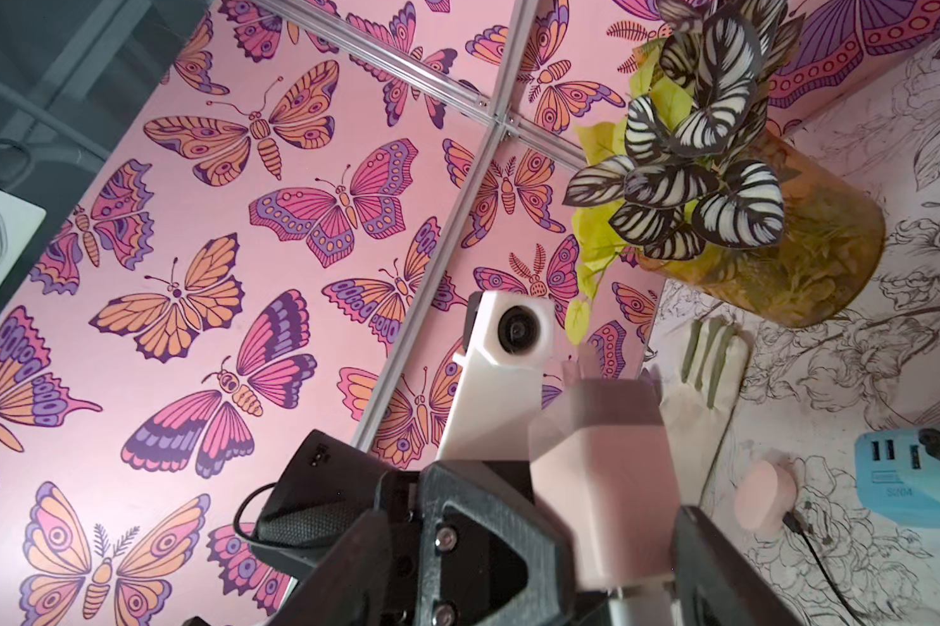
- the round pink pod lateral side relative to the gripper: Right
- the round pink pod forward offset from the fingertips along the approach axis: 19.5 cm
